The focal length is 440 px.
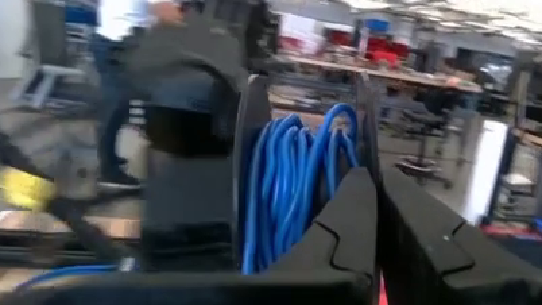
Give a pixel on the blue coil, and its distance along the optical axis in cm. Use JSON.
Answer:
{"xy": [294, 185], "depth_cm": 11.9}

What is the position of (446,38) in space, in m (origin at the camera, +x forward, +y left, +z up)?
(5.068, -2.200, 1.423)

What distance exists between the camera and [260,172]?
0.12 m

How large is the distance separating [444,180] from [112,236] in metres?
4.04

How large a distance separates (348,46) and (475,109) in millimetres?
1709

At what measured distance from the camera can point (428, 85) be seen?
4525 mm

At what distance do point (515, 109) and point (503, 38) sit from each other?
1.48 meters

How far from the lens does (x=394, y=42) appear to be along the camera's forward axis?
520.6cm

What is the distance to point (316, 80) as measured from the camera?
5055mm

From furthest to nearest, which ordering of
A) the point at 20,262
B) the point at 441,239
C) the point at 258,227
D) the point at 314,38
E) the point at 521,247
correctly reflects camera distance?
the point at 314,38 > the point at 521,247 > the point at 20,262 > the point at 258,227 > the point at 441,239

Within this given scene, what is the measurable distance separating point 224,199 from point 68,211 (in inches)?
19.73

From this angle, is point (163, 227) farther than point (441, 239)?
Yes

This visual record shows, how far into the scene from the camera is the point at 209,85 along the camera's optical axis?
259mm

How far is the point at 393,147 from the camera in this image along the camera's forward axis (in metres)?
5.01

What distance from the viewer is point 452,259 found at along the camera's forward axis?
0.06 meters

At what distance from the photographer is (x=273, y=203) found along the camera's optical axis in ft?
0.39

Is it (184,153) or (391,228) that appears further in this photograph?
(184,153)

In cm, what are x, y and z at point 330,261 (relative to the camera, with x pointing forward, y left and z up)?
(6.1, -0.9, -1.5)
